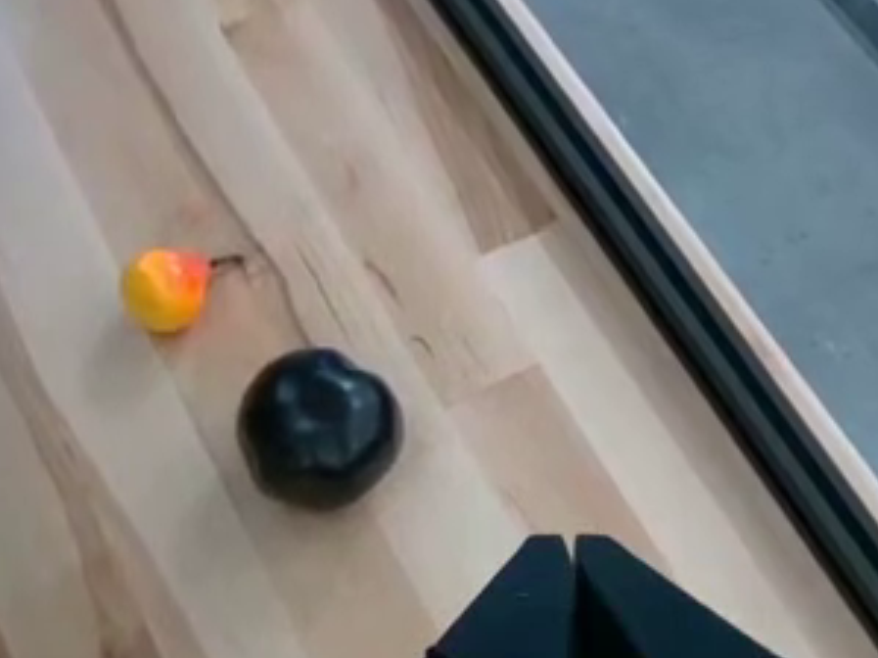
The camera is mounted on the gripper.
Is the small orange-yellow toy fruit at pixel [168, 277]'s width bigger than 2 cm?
yes

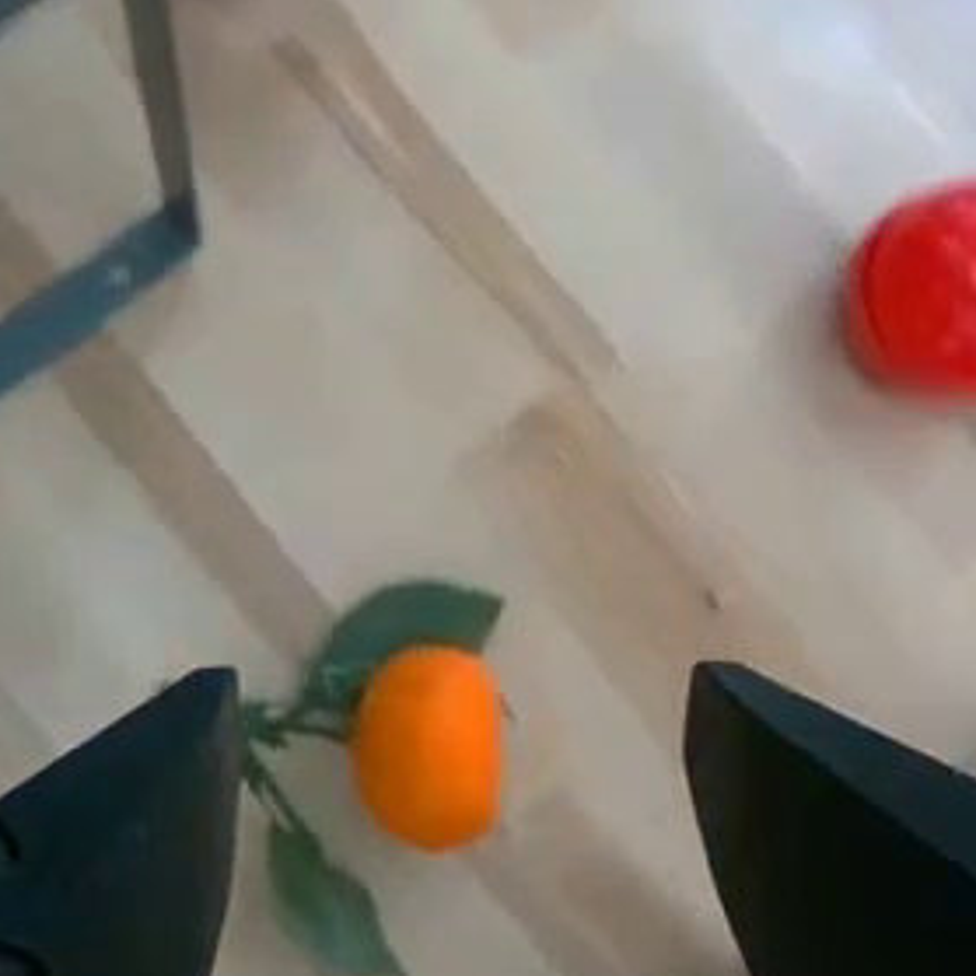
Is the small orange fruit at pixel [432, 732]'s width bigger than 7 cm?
no

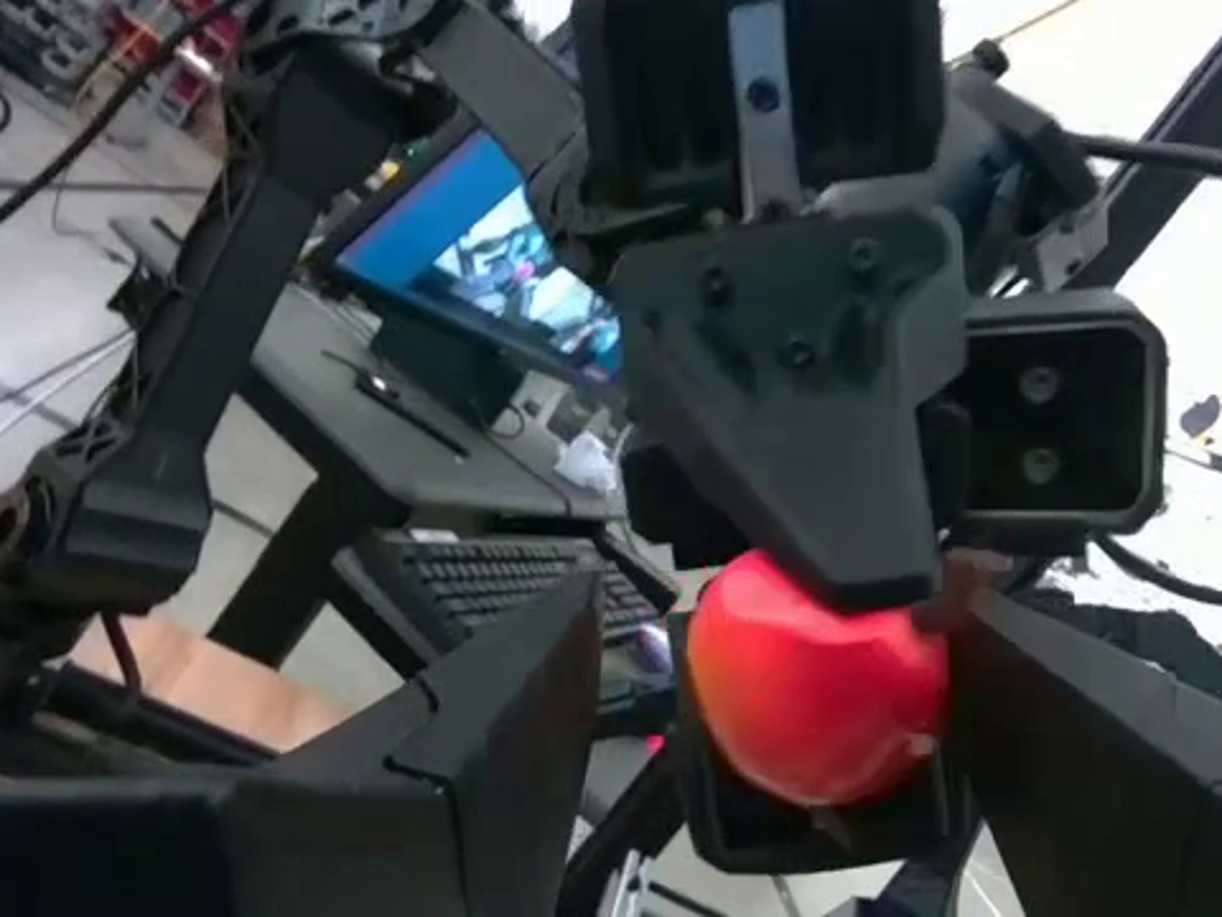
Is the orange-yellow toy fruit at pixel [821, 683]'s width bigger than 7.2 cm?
no

